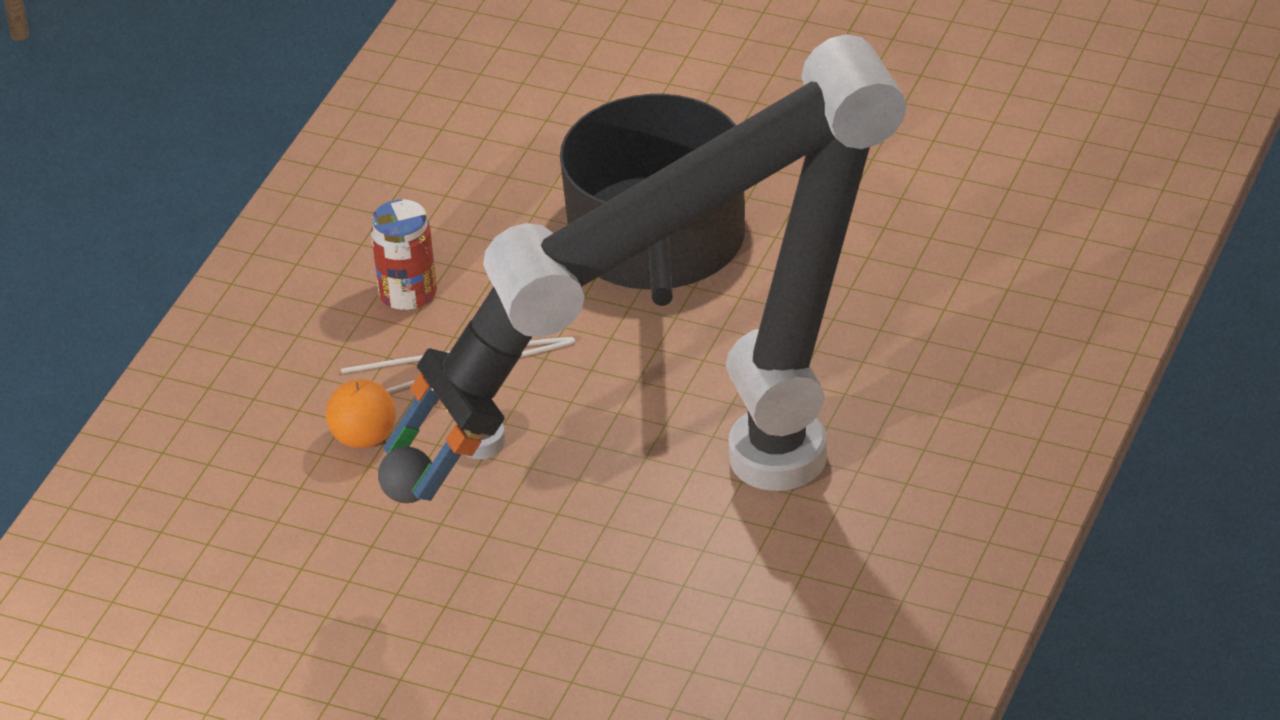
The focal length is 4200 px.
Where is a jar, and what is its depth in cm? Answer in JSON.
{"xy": [403, 254], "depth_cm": 449.1}
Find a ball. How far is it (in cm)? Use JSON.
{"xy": [402, 473], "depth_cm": 415.4}
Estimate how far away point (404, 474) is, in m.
4.15
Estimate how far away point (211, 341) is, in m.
4.53
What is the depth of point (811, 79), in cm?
405.9
